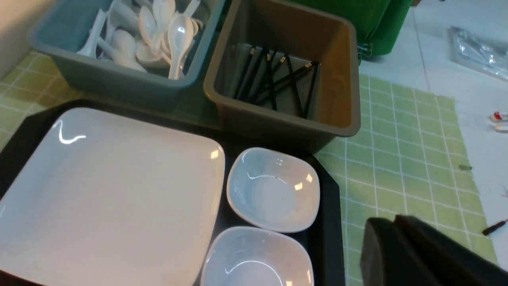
Q: From this photo, how wide is the dish at x=272, y=192? (in centimeters) Roughly is fine. Just the number.
A: 13
